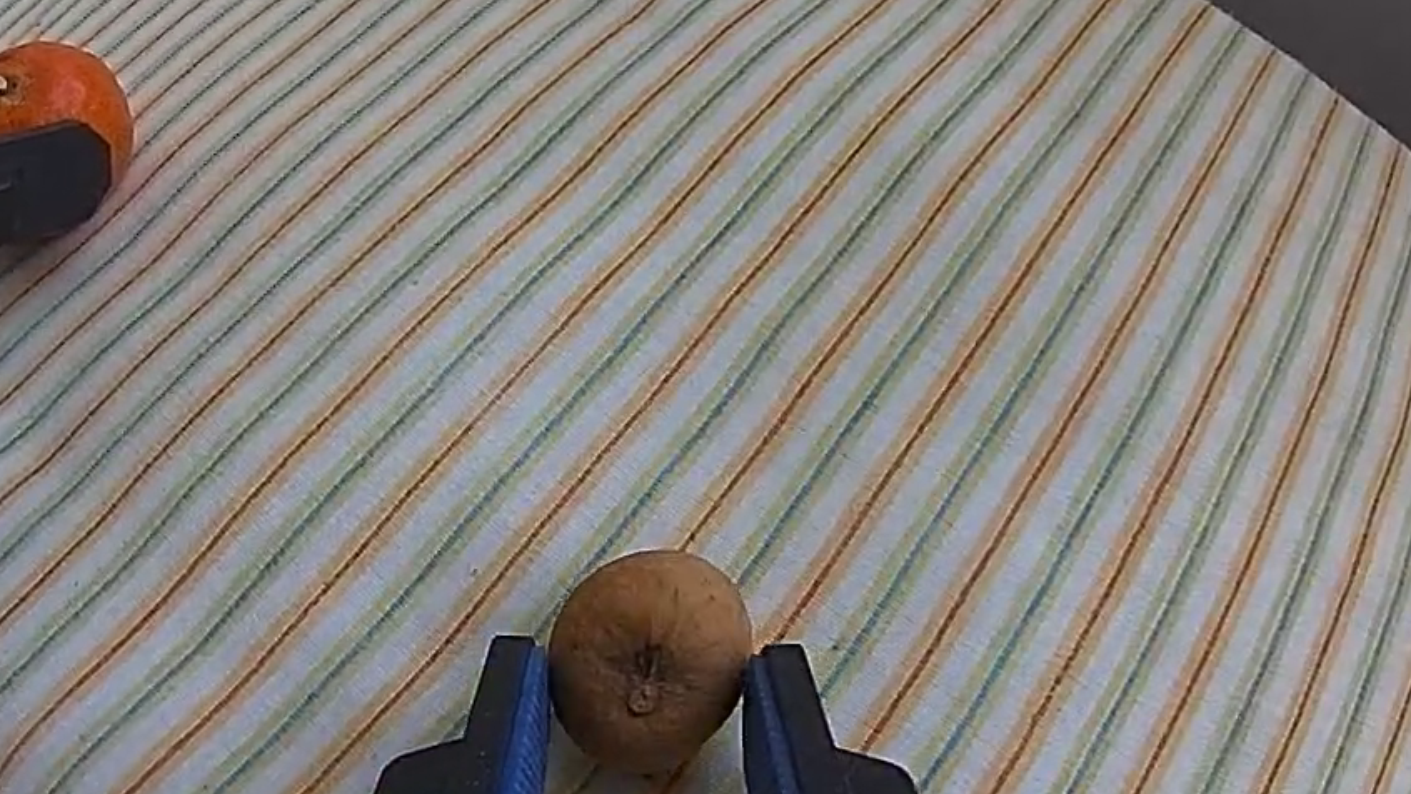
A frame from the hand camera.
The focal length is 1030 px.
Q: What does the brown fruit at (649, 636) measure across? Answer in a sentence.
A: To fit around the brown fruit at (649, 636), the fingers should spread 2.7 cm.
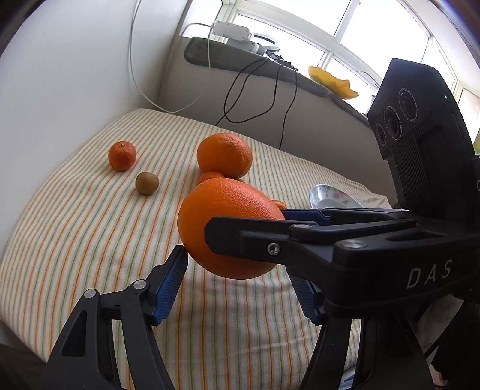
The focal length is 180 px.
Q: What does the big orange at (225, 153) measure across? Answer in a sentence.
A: To fit around the big orange at (225, 153), the fingers should spread 6.9 cm.
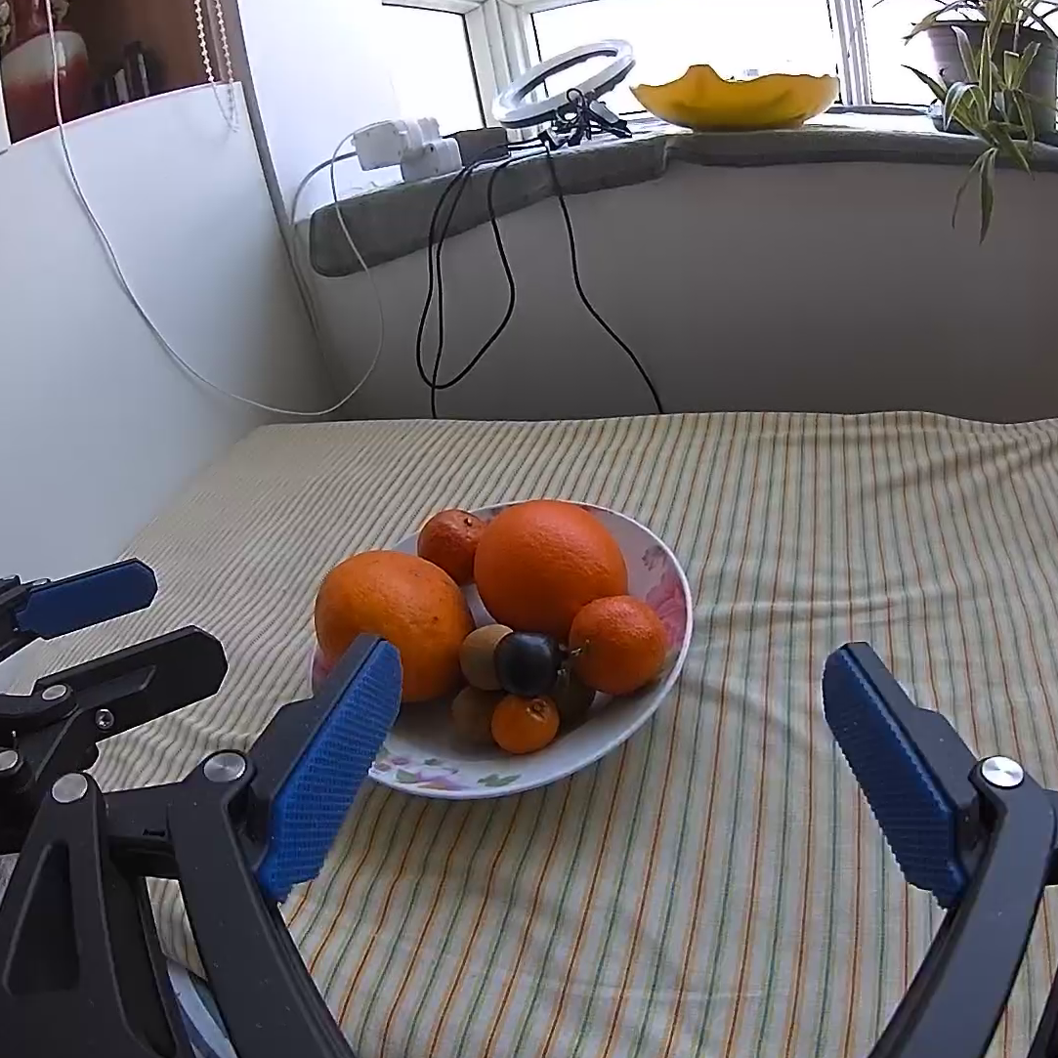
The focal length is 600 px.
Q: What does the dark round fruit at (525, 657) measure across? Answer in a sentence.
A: To fit around the dark round fruit at (525, 657), the fingers should spread 2.4 cm.
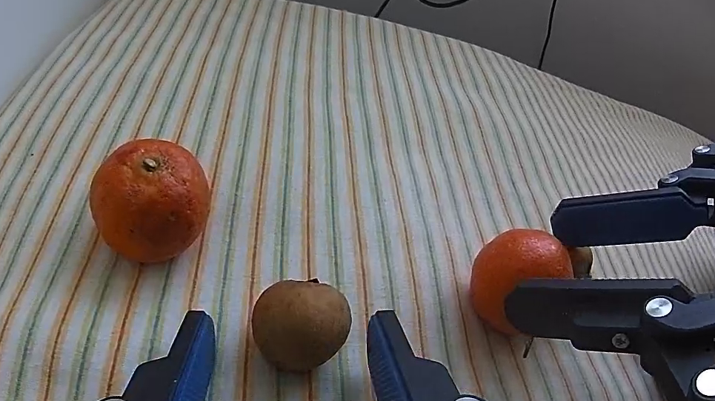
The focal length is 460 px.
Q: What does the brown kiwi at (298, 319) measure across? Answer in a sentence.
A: To fit around the brown kiwi at (298, 319), the fingers should spread 2.7 cm.
